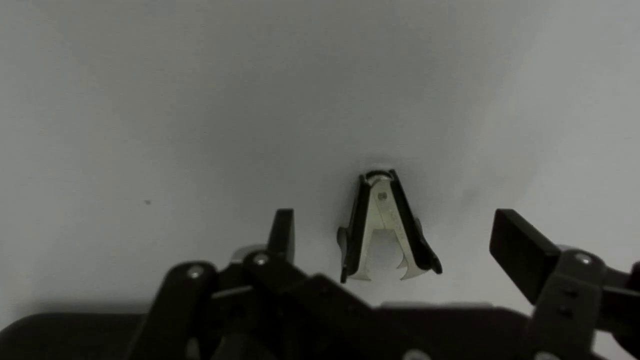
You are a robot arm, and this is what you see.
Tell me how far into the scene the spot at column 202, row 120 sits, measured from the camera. Approximately 143 mm.
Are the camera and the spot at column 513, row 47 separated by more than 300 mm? no
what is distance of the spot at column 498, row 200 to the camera About 175 mm from the camera.
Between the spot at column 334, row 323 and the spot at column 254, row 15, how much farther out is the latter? Approximately 37 mm.
